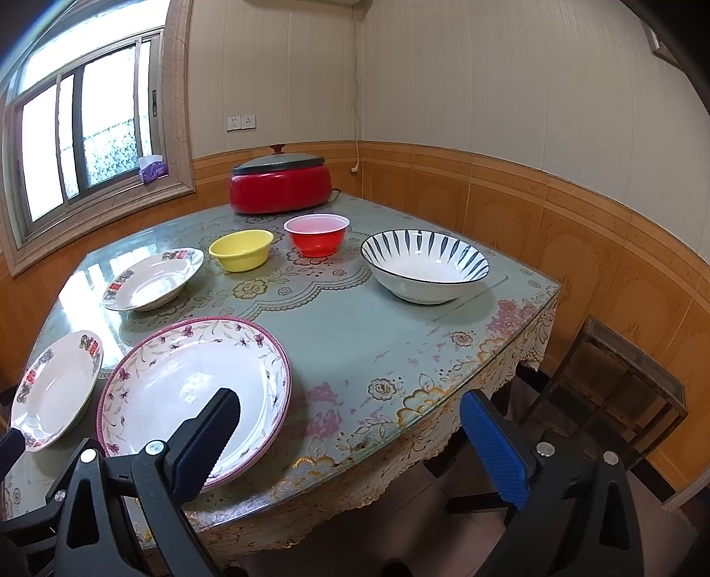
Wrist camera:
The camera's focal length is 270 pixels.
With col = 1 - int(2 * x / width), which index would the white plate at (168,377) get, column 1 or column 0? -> column 1
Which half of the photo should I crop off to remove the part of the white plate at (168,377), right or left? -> left
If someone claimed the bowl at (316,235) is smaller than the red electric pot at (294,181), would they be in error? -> no
